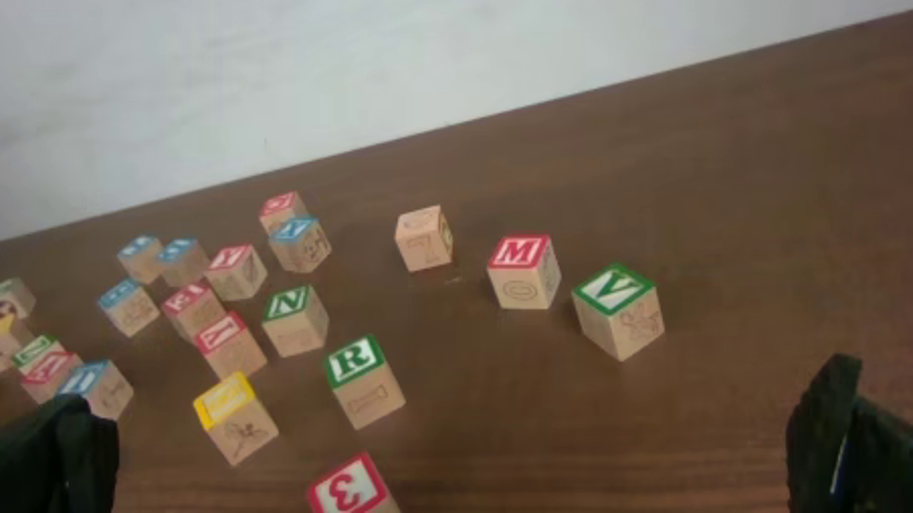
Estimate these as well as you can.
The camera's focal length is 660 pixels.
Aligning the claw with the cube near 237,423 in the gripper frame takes 10 cm left and 18 cm down.
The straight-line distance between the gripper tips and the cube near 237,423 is 29 cm.
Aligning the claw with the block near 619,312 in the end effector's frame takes 9 cm right and 11 cm down.
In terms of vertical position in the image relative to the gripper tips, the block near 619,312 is further up.
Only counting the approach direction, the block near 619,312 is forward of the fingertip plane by 19 cm.
